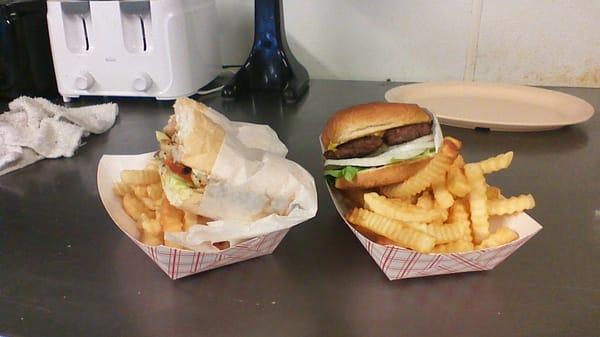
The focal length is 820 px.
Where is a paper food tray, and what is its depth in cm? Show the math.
Location: (439, 262)
Endpoints: (363, 246), (541, 228)
Span in the image = √((541 − 363)² + (246 − 228)²) = 179 px
Physical span ≈ 16.1 cm
Depth = focal length × physical span / span in the image = 820 × 16.1 / 179 = 73.8 cm
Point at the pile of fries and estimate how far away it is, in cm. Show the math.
Location: (440, 205)
Endpoints: (348, 219), (530, 195)
Span in the image = √((530 − 348)² + (219 − 195)²) = 184 px
Physical span ≈ 16.8 cm
Depth = focal length × physical span / span in the image = 820 × 16.8 / 184 = 74.9 cm
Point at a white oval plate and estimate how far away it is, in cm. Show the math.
Location: (495, 104)
Endpoints: (385, 94), (591, 114)
Span in the image = √((591 − 385)² + (114 − 94)²) = 207 px
Physical span ≈ 30.2 cm
Depth = focal length × physical span / span in the image = 820 × 30.2 / 207 = 119.6 cm
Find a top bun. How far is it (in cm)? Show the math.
Location: (369, 121)
Endpoints: (321, 134), (424, 110)
Span in the image = √((424 − 321)² + (134 − 110)²) = 106 px
Physical span ≈ 10.4 cm
Depth = focal length × physical span / span in the image = 820 × 10.4 / 106 = 80.5 cm
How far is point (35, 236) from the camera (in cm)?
85.7
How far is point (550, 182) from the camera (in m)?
0.945
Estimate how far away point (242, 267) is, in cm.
78.7
